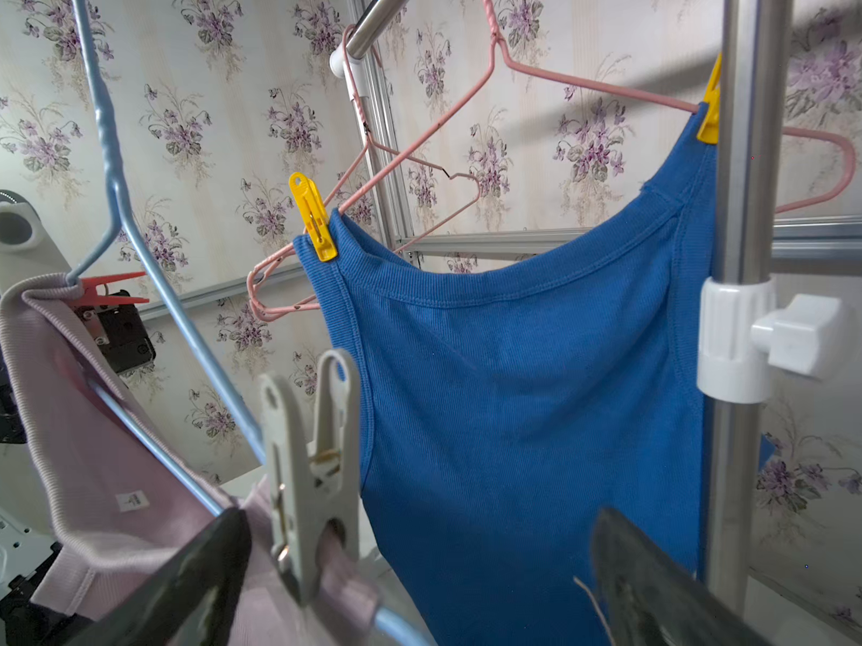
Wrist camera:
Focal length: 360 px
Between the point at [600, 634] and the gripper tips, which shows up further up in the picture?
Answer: the gripper tips
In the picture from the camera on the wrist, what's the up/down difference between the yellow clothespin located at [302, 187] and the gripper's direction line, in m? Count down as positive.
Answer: -0.055
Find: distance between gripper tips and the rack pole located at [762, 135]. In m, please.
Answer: 0.181
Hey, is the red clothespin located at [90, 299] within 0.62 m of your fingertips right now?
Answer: yes
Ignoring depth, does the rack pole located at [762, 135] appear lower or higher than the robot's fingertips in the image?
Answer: higher
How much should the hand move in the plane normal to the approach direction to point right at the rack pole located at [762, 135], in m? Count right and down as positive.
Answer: 0.131, -0.085
